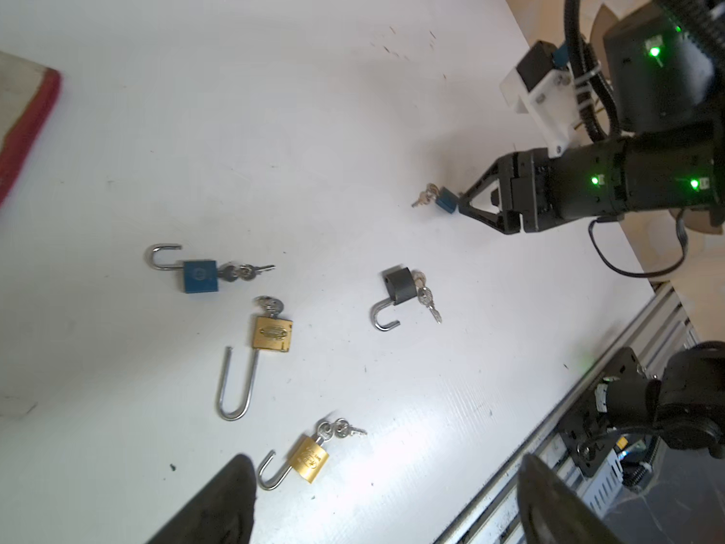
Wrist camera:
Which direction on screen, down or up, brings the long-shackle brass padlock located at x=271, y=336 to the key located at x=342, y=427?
down
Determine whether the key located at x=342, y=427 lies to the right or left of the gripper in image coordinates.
left
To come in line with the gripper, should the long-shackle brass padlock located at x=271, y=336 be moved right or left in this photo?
right
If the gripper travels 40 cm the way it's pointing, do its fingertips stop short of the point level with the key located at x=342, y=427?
No
